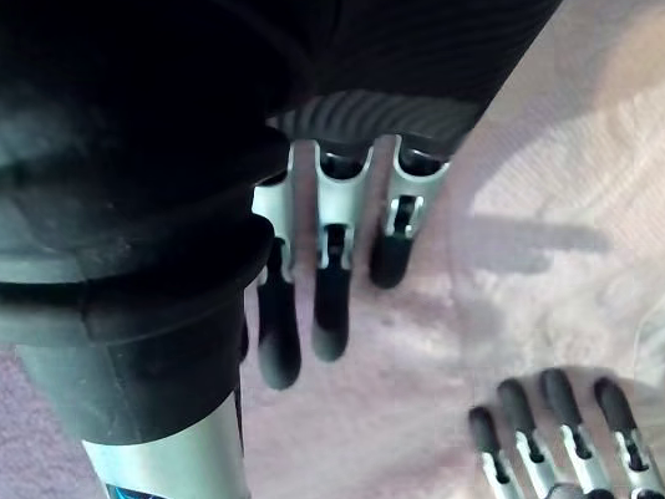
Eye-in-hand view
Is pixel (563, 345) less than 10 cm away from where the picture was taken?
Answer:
no
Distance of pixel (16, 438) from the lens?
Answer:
16.7 cm
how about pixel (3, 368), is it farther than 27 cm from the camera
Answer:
no
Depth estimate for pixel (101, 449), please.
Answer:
6.8 cm
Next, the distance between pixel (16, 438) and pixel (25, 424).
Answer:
1.2 cm
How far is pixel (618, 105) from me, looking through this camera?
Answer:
15.4 cm
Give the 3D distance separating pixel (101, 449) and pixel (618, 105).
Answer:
19.7 cm
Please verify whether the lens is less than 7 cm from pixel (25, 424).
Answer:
no
